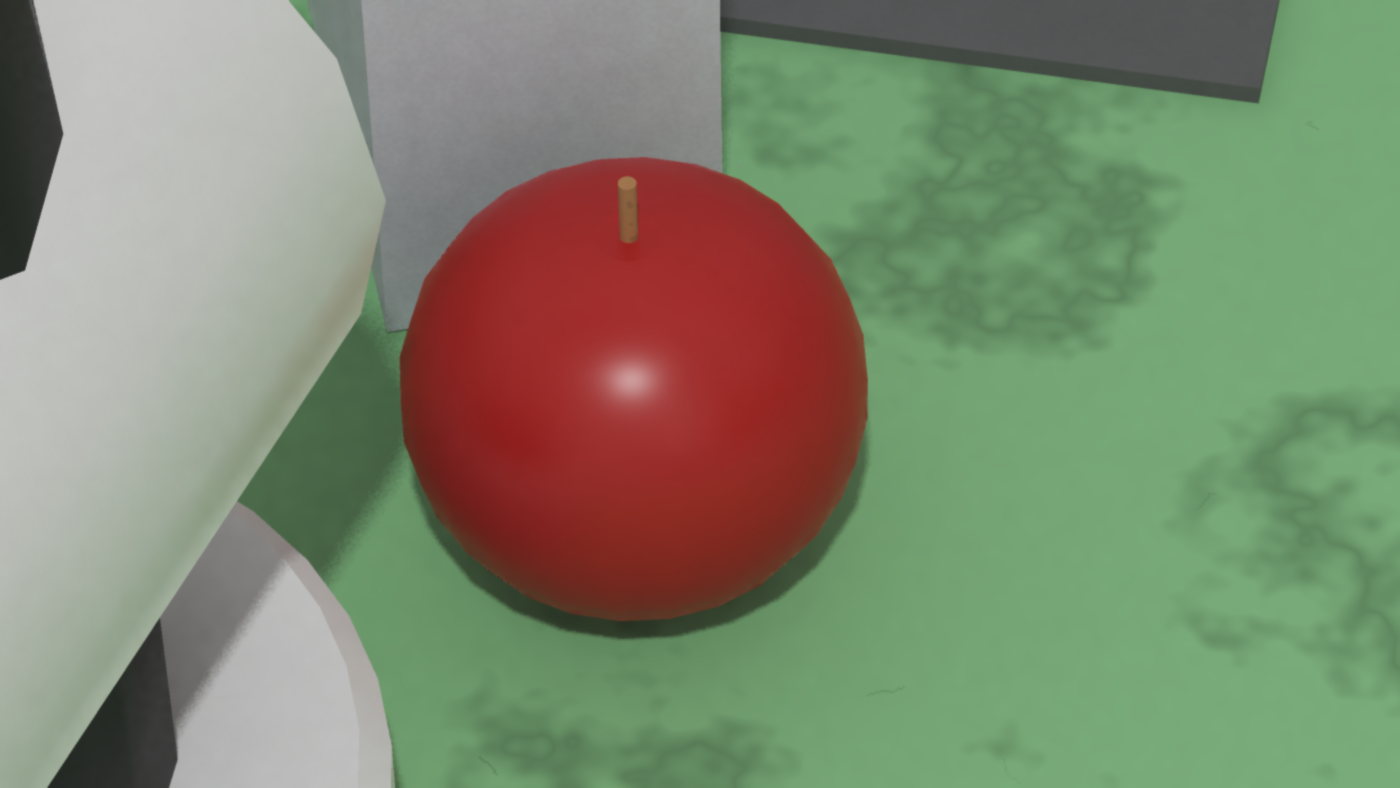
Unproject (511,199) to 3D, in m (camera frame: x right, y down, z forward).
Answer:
(-0.026, -0.027, 0.793)

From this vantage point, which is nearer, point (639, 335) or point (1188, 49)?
point (639, 335)

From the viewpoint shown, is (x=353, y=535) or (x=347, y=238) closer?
(x=347, y=238)

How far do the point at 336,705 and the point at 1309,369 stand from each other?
167 mm

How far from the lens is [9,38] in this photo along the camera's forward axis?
648 millimetres

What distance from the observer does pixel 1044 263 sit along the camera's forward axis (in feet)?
2.816

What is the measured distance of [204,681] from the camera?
760mm

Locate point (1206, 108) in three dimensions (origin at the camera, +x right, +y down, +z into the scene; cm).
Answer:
(7.7, -4.3, 88.0)

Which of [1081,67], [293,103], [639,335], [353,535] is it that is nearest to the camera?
[293,103]

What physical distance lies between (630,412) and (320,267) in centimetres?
7.8

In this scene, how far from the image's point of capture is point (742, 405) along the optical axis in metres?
0.773

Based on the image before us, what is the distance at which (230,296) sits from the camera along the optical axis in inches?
26.98

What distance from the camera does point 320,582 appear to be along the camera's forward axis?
776mm

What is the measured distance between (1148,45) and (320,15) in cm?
12.6

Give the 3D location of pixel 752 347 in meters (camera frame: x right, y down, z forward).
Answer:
(0.007, -0.006, 0.775)

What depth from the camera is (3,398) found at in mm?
653

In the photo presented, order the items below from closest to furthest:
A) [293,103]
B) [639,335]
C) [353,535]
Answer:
[293,103] < [639,335] < [353,535]

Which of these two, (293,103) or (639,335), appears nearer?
(293,103)

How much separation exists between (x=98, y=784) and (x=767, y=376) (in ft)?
0.370

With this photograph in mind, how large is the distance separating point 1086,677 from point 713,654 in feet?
0.170

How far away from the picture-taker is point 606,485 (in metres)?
0.772

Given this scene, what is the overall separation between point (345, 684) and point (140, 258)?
10.4 centimetres

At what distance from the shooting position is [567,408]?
0.771m
